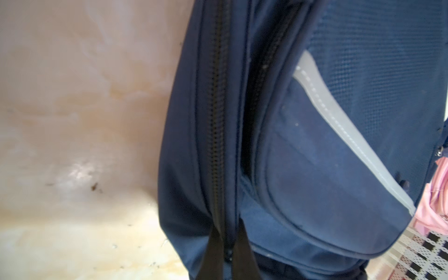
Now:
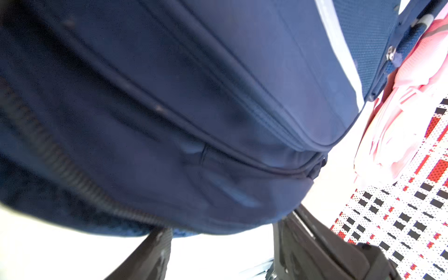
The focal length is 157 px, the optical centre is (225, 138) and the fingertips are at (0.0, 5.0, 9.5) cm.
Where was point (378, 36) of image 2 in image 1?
[424, 149]
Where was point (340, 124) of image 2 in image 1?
[394, 231]
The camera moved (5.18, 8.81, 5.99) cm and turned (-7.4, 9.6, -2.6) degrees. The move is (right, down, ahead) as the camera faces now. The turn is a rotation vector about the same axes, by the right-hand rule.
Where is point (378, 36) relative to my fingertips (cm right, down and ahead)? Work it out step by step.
Match in image 1: (424, 149)
Lens distortion: small, but non-square pixels can throw off triangulation
Depth by eye ~ 13.5 cm
Right of the camera ~ 13.2 cm
Down from the camera ~ -8.2 cm
Offset = (right, down, depth) - fingertips = (13.2, -8.2, 13.5) - (0.0, 5.0, 9.5) = (13.2, -13.2, 4.0) cm
Would the fingertips close on that exact spot? no
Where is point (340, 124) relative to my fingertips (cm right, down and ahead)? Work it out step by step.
Match in image 1: (394, 231)
Lens distortion: small, but non-square pixels can throw off triangulation
Depth by eye ~ 14.0 cm
Right of the camera ~ 10.3 cm
Down from the camera ~ -1.1 cm
Offset = (right, down, depth) - fingertips = (10.3, -1.1, 14.0) - (0.0, 5.0, 9.5) = (10.3, -6.1, 4.5) cm
Would the fingertips close on that exact spot? no
